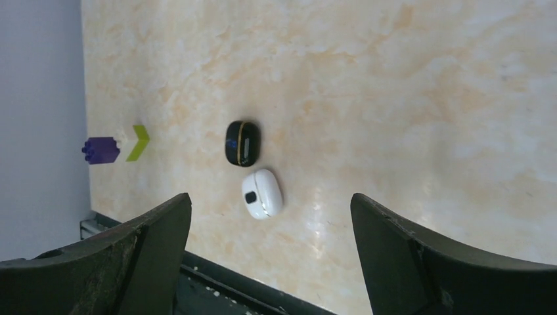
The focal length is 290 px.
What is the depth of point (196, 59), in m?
0.39
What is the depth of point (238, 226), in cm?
36.3
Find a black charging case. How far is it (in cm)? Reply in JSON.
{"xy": [242, 144], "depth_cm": 31.6}
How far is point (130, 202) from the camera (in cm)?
53.8
